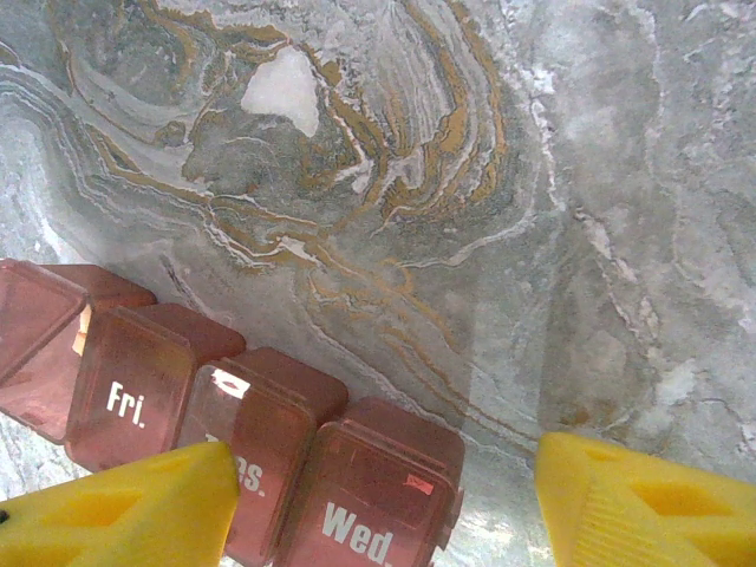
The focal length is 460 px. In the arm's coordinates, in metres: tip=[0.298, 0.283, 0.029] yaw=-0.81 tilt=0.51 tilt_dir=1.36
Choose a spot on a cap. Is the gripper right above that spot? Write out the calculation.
Cap: pixel (145, 353)
Going straight down, the gripper lands at: (384, 458)
Offset right in the image ≈ -0.051 m
Offset up in the image ≈ 0.021 m
Image right, in the arm's axes = (cos(yaw), sin(yaw)) = (cos(-0.81), sin(-0.81)) = (0.689, -0.724)
Image up, in the arm's axes = (-sin(yaw), cos(yaw)) = (0.724, 0.689)
Move = offset right · image right + offset up · image up = -0.051 · (0.689, -0.724) + 0.021 · (0.724, 0.689) = (-0.020, 0.051) m
New position = tip + move = (0.298, 0.283) + (-0.020, 0.051) = (0.278, 0.334) m
Distance to move = √((-0.020)² + 0.051²) = 0.055 m
Lined up (within 0.02 m)? 0.055 ≥ 0.02, so no
